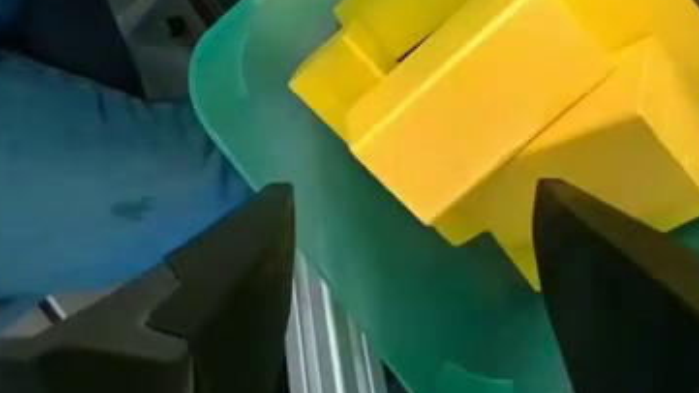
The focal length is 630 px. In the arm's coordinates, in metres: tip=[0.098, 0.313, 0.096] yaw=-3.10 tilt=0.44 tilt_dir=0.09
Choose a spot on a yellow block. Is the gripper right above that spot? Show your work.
Yellow block: at (512, 60)
Where the gripper would land: (491, 108)
Offset right in the image ~ 0.003 m
Offset up in the image ~ 0.011 m
Image right, in the arm's axes = (cos(yaw), sin(yaw)) = (cos(-3.10), sin(-3.10)) = (-0.999, -0.042)
Image up, in the arm's axes = (-sin(yaw), cos(yaw)) = (0.042, -0.999)
Move = offset right * image right + offset up * image up = 0.003 * (-0.999, -0.042) + 0.011 * (0.042, -0.999) = (-0.003, -0.011) m
New position = tip + move = (0.098, 0.313) + (-0.003, -0.011) = (0.095, 0.302) m
Length of the move = sqrt((-0.003)**2 + (-0.011)**2) = 0.011 m
Lined up (within 0.02 m)? 0.011 < 0.02, so yes
